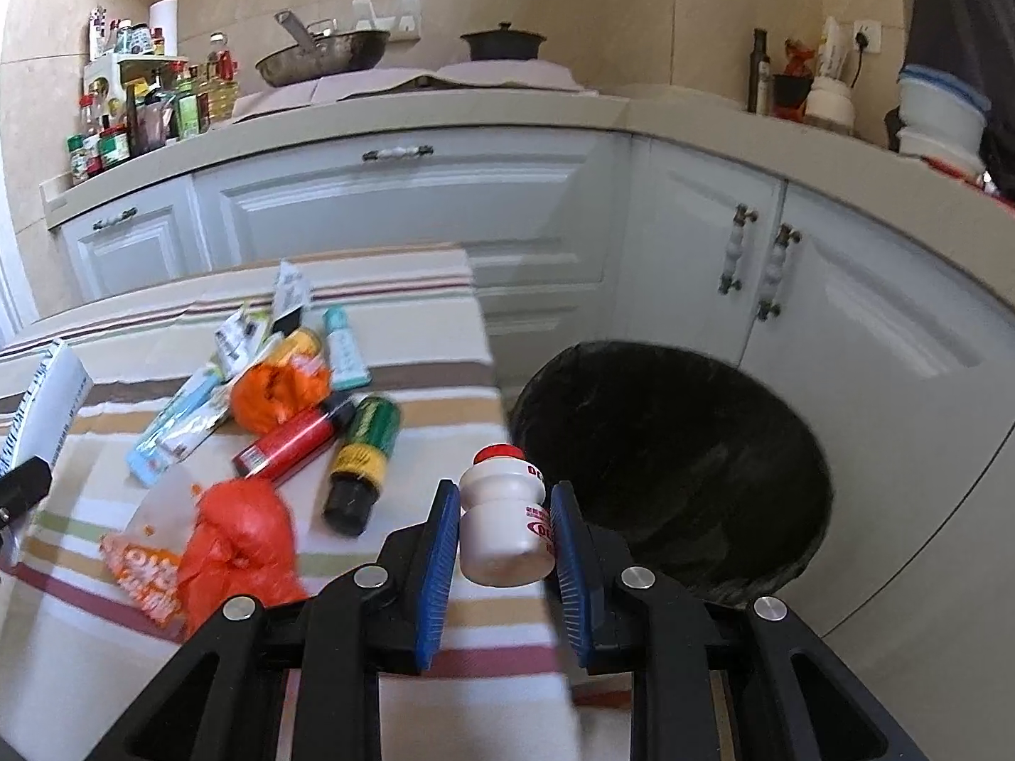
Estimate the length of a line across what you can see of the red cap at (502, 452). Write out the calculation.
Real span: about 1.4 cm
Edges: (475, 455), (521, 451)
Span in the image = sqrt((521 - 475)^2 + (455 - 451)^2) = 46 px
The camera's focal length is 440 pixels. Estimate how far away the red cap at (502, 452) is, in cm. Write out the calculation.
Depth = focal length * real span / span in the image = 440 * 1.4 / 46 = 13.4 cm
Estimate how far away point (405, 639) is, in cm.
6.4
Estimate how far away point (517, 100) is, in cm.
60.3
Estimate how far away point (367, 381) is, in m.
0.249
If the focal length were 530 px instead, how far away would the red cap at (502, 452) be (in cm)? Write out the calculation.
Depth = focal length * real span / span in the image = 530 * 1.4 / 46 = 16.1 cm
